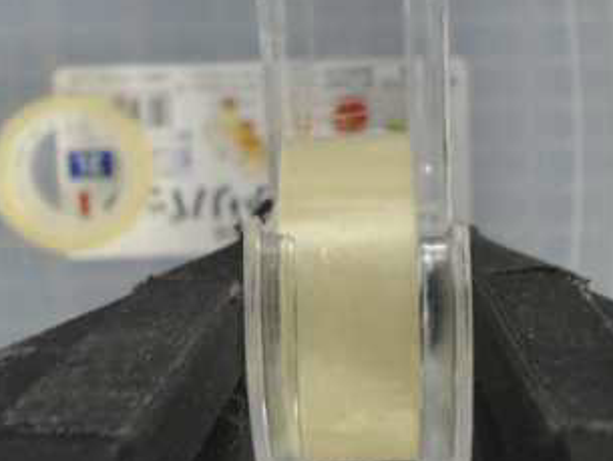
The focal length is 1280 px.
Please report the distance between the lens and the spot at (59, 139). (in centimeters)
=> Maybe 36 cm.
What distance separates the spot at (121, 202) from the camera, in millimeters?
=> The camera is 357 mm from the spot at (121, 202).
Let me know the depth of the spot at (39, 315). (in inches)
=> It's 14 in away.
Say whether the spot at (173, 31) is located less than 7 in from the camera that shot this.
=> nope
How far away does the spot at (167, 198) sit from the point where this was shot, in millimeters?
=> About 361 mm.
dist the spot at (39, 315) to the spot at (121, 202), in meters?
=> It comes to 0.04 m.
